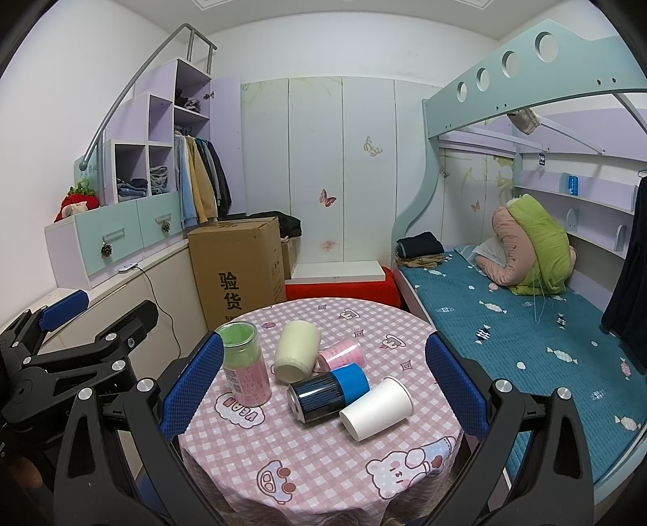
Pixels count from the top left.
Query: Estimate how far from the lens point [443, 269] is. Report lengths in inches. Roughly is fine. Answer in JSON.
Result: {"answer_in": 62}
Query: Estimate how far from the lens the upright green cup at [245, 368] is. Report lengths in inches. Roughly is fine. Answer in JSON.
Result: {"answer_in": 13}
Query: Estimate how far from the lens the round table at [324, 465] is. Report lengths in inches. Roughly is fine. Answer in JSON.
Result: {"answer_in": 10}
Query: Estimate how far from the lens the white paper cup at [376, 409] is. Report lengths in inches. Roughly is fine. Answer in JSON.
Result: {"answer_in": 11}
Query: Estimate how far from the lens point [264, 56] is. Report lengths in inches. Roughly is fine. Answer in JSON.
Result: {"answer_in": 55}
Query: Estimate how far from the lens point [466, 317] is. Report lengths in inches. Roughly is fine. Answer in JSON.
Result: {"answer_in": 40}
